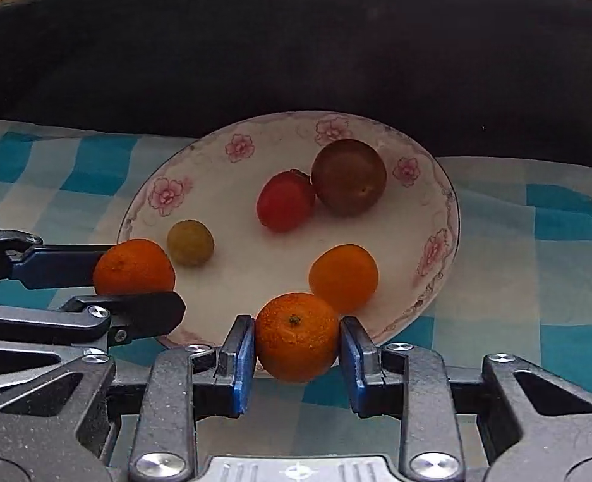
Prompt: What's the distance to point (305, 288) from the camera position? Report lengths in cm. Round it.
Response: 23

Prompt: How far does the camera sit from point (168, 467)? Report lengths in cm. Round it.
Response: 6

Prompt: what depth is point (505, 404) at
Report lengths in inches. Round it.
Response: 3

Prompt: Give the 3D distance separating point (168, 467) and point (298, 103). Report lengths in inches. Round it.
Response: 10

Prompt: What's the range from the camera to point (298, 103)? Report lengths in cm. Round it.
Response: 29

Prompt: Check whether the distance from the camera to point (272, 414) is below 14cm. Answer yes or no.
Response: No

